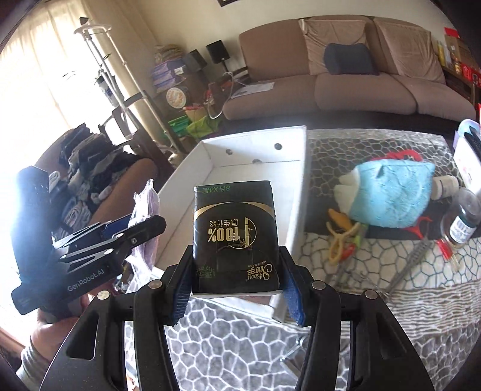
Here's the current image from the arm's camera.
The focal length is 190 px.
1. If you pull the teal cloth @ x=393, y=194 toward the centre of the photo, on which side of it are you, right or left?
left
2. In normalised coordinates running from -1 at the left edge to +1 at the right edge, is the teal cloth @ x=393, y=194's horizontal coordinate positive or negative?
positive
